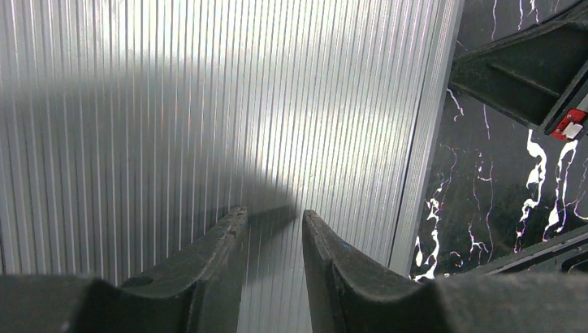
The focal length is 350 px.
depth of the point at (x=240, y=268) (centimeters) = 13.0
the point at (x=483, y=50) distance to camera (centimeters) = 23.8
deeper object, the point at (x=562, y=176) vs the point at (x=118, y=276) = point at (x=562, y=176)
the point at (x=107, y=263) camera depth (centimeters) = 13.2
